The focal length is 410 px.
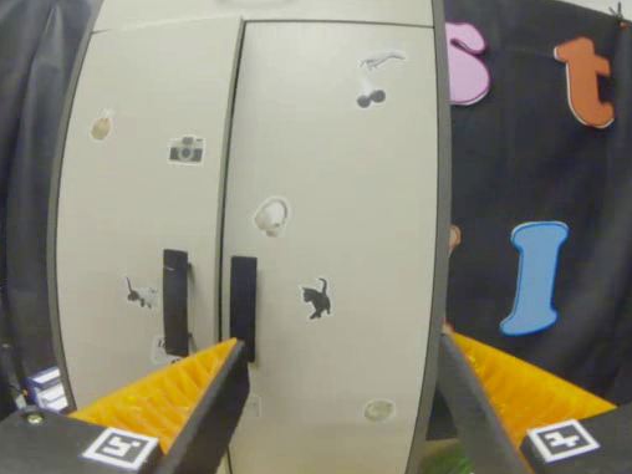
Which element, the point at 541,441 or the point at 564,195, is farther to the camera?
the point at 564,195

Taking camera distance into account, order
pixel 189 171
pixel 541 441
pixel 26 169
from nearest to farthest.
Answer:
pixel 541 441, pixel 189 171, pixel 26 169

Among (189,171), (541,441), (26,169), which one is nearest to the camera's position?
(541,441)

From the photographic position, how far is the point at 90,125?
45.9cm

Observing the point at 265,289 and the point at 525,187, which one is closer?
the point at 265,289

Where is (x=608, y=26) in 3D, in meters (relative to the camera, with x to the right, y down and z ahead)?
(0.867, -0.661, 0.778)

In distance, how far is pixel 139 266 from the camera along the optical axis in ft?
1.481

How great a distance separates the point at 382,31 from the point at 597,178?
2.428 feet

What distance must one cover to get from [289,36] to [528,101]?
645 mm

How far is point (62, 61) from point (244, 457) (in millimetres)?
988

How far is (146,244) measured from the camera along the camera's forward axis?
451mm

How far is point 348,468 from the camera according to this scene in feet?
1.575

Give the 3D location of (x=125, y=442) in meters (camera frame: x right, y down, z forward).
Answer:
(-0.046, 0.058, 0.077)

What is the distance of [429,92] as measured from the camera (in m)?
0.445

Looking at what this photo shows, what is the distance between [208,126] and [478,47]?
0.710m

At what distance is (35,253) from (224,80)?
0.666m

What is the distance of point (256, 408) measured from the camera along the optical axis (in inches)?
18.57

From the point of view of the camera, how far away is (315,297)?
45.6 cm

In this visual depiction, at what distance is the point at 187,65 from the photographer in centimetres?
44.7

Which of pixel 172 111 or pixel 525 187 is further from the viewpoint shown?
pixel 525 187

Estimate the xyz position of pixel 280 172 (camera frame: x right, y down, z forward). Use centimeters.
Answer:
(-4.1, -8.4, 45.1)

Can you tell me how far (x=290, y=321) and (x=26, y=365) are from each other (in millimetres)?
800

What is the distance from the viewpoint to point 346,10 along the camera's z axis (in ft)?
1.505
